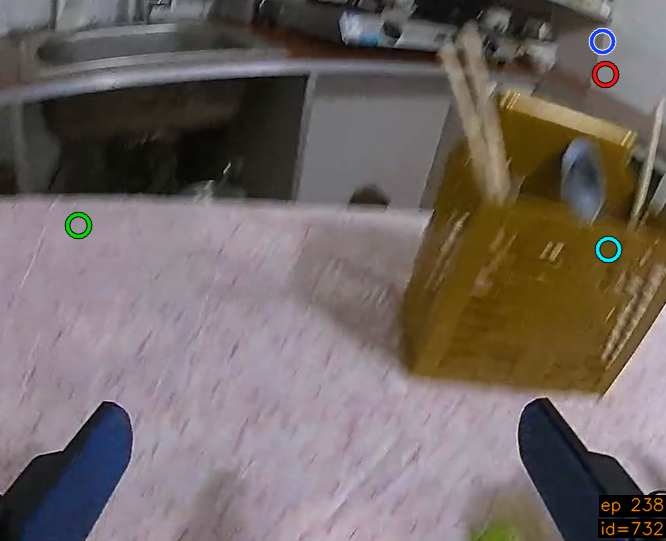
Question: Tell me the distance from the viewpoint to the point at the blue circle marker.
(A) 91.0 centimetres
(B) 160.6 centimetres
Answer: B

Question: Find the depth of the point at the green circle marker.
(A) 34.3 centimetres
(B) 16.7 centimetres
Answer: A

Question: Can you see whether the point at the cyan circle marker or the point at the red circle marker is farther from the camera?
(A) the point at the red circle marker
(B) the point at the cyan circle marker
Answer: A

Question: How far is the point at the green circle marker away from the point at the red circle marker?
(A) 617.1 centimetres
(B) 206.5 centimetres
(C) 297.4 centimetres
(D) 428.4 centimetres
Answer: B

